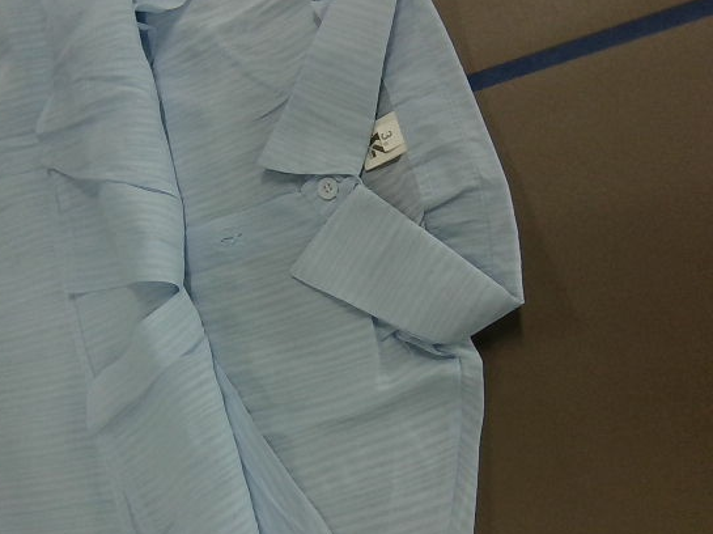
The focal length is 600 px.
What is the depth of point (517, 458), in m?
0.289
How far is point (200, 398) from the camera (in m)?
0.350
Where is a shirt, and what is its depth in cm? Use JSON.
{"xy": [199, 363], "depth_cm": 35.4}
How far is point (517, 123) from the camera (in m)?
0.308
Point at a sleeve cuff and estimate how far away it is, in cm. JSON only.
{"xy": [368, 258], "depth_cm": 32.3}
